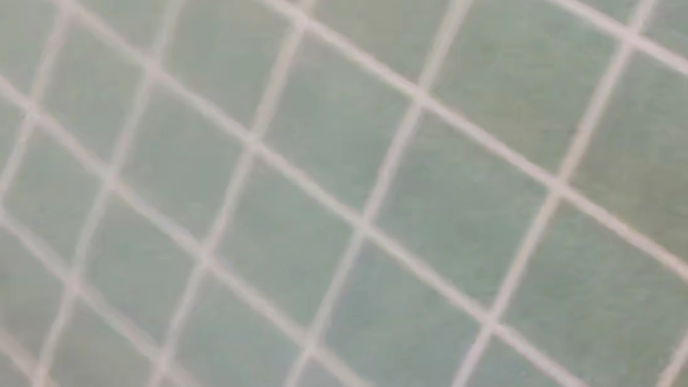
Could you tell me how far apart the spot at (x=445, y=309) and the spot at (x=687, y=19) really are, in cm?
Approx. 8.7 cm
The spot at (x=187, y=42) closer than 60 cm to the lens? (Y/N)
Y
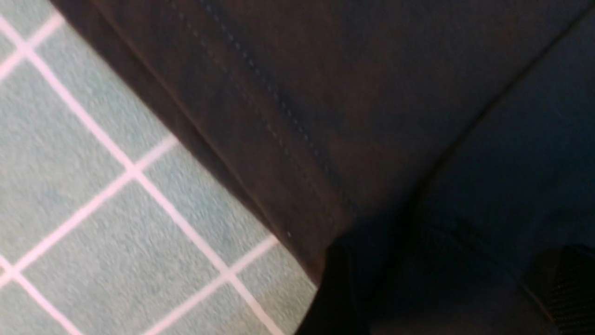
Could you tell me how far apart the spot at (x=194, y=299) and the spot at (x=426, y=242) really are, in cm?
Approx. 7.0 cm
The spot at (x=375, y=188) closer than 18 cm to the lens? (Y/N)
Y
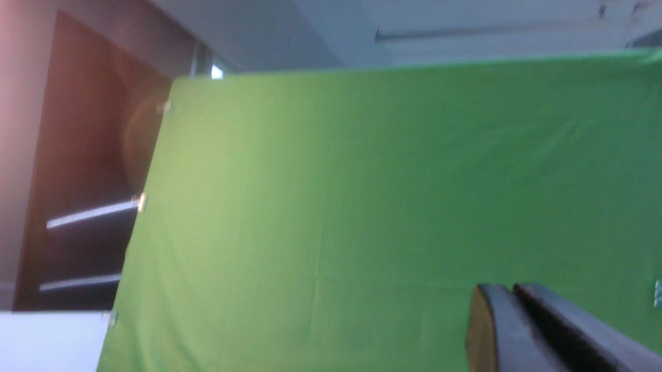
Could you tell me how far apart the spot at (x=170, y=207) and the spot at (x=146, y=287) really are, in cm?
Approx. 17.1 cm
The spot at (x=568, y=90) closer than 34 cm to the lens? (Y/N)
N
